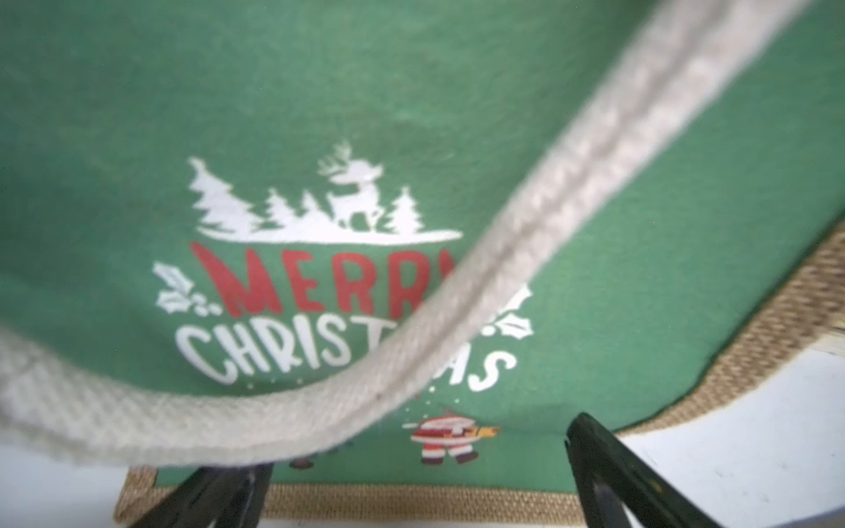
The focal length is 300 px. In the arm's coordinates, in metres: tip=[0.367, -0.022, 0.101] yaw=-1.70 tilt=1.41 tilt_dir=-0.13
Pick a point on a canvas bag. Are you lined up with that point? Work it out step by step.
Canvas bag: at (320, 115)
Spot straight below the gripper: (422, 516)
Gap right in the image ≈ -0.016 m
Gap up in the image ≈ 0.006 m
Image right, in the arm's axes = (cos(yaw), sin(yaw)) = (cos(-1.70), sin(-1.70)) = (-0.129, -0.992)
Image up, in the arm's axes = (-sin(yaw), cos(yaw)) = (0.992, -0.129)
Move = gap right × image right + gap up × image up = -0.016 × (-0.129, -0.992) + 0.006 × (0.992, -0.129) = (0.008, 0.015) m
Target = tip + move = (0.367, -0.022) + (0.008, 0.015) = (0.375, -0.007) m
Distance to move = √(0.008² + 0.015²) = 0.017 m
Lined up (within 0.02 m)? 0.017 < 0.02, so yes
